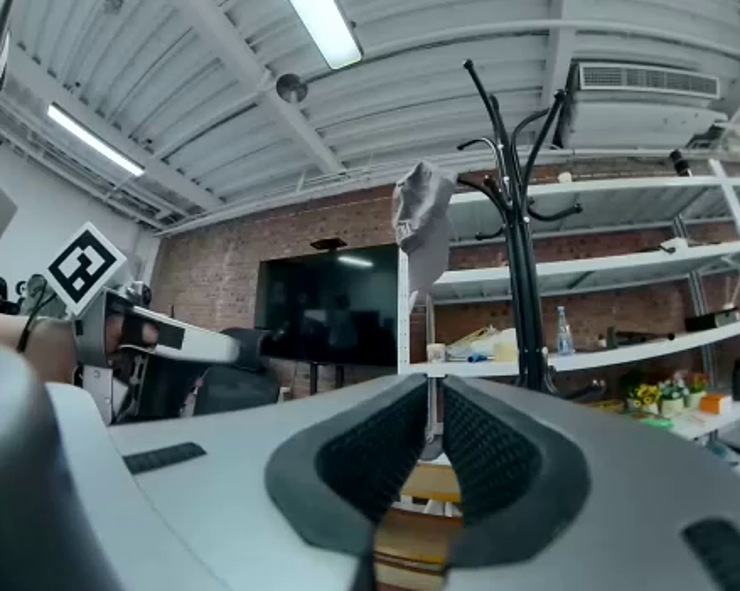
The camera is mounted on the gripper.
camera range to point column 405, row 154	7 ft.
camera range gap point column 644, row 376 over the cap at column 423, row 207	2 ft.
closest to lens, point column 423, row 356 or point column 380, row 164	Point column 423, row 356.
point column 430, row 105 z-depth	5 ft.
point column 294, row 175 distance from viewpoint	9 ft.
